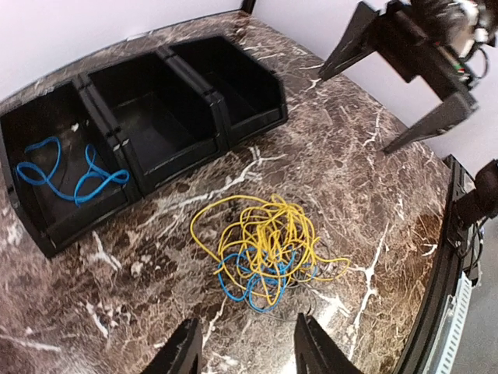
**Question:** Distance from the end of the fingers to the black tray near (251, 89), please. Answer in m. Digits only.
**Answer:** 0.371

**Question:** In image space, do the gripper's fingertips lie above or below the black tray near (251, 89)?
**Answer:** below

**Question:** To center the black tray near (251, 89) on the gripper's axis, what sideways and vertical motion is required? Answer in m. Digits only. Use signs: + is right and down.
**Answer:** 0.010, -0.066

